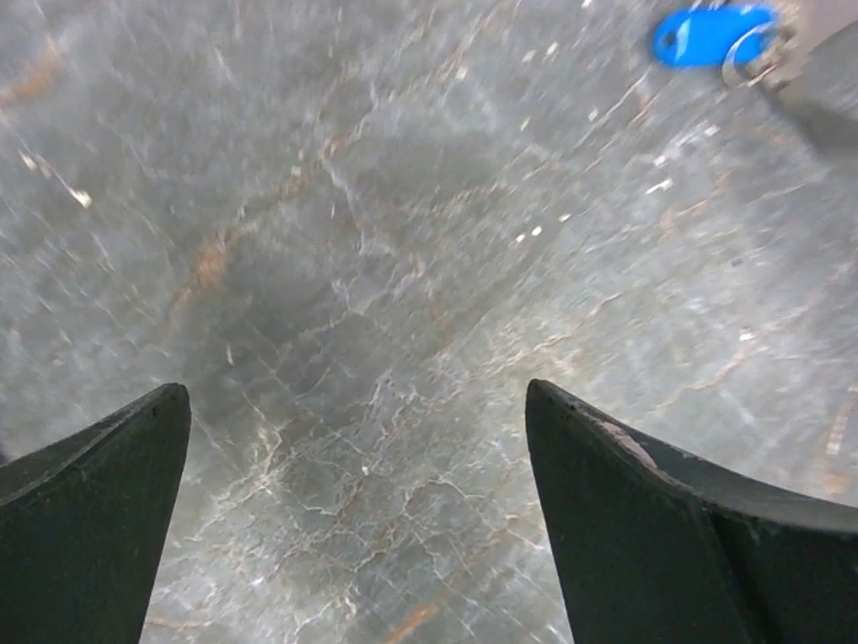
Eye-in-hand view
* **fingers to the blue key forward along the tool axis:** 160 mm
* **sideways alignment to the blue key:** right by 141 mm
